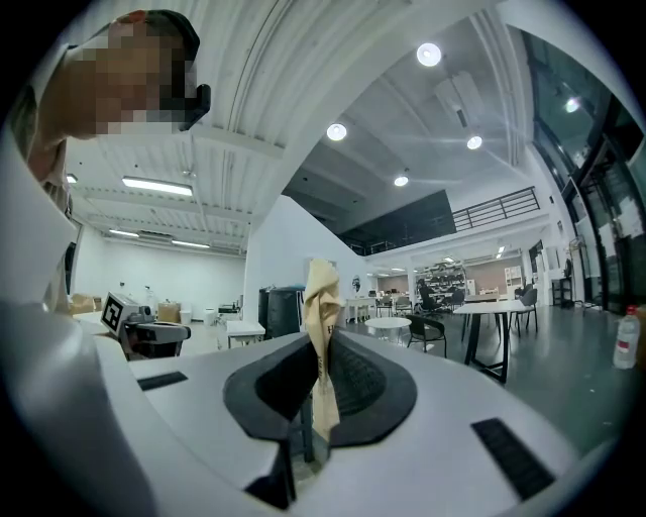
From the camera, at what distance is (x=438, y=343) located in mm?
2152

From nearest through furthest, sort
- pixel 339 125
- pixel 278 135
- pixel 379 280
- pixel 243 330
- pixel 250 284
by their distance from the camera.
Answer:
pixel 278 135 → pixel 243 330 → pixel 250 284 → pixel 339 125 → pixel 379 280

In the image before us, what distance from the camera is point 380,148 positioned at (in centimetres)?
518.2

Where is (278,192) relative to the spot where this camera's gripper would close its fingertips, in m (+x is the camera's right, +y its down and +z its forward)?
(-0.679, -0.988, 1.946)

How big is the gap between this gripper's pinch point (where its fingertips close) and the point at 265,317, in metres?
2.89

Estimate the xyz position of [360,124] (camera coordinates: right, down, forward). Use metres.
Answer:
(1.210, -4.557, 4.206)

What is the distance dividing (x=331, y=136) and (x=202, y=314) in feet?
23.81

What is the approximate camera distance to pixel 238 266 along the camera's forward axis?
548.6 cm

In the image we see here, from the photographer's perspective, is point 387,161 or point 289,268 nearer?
point 289,268

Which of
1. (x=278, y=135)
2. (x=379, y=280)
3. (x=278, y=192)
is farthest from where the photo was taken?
(x=379, y=280)

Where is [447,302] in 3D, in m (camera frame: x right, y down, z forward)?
(4.615, 1.717, 4.747)

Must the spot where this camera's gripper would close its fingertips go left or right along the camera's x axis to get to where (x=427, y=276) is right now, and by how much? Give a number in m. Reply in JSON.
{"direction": "right", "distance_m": 4.243}

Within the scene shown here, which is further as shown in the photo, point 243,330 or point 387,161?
point 387,161

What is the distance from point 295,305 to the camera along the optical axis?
2.42 metres

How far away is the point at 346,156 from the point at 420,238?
498.1 centimetres

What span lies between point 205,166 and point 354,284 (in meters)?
5.04

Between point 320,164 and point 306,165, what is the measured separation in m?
0.62

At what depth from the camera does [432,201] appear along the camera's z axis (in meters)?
5.96

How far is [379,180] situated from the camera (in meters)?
6.96

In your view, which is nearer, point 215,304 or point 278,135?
point 278,135

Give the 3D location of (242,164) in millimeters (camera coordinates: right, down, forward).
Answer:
(-1138, -1279, 1755)

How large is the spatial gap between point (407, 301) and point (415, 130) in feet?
19.59

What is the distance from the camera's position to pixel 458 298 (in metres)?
4.32

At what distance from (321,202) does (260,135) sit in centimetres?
788.1

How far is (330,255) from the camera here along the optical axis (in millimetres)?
4762

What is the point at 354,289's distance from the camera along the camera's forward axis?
5.17 meters

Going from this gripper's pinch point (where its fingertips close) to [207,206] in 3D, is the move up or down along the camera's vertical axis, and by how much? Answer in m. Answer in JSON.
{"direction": "up", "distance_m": 1.104}
